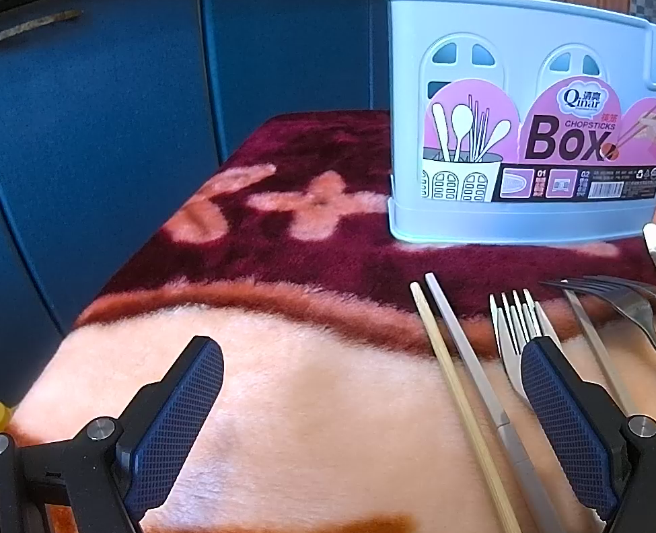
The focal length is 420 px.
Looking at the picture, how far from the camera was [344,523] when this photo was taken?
0.11 m

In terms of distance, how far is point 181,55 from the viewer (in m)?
0.56

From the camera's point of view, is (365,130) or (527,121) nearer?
(527,121)

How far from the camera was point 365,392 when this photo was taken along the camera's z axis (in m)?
0.15

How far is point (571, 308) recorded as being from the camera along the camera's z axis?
169mm

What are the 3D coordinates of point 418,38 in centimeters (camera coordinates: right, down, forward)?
(4.2, -11.0, 17.6)

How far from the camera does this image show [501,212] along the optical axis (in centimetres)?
22.2

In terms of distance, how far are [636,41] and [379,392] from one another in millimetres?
218

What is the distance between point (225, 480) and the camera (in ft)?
0.40

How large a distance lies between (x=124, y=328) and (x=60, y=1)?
48.4 centimetres

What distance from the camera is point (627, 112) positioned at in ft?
0.58

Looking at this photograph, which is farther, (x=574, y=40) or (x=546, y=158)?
(x=546, y=158)

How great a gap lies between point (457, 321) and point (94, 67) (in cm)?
56.0

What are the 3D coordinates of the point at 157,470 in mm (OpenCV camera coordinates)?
(-37, 44, 76)

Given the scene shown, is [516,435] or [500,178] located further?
[500,178]

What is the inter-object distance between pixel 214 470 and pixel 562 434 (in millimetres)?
106

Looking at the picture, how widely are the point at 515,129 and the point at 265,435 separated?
0.603 ft

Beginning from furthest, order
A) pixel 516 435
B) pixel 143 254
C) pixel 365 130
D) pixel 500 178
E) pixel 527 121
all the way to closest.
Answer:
1. pixel 365 130
2. pixel 143 254
3. pixel 500 178
4. pixel 527 121
5. pixel 516 435

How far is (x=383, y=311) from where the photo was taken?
0.18 m

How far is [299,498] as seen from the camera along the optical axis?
11.6cm

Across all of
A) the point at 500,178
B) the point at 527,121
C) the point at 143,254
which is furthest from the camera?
the point at 143,254

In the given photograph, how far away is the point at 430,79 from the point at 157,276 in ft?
0.58

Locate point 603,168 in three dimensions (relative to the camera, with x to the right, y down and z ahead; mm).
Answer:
(159, -54, 198)
